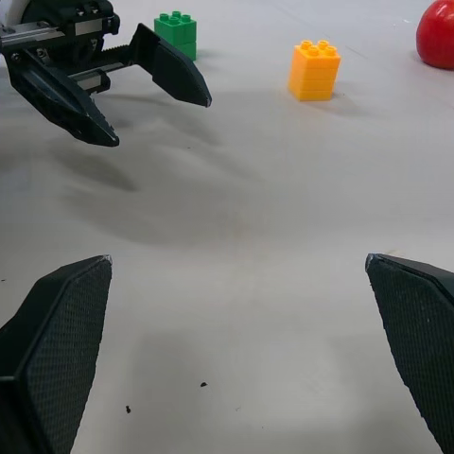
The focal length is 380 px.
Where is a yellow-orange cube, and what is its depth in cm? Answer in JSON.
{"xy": [315, 69], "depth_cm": 31.4}
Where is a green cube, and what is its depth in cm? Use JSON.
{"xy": [176, 34], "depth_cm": 36.0}
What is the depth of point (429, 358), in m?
0.075
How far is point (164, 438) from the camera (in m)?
0.124
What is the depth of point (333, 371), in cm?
14.0
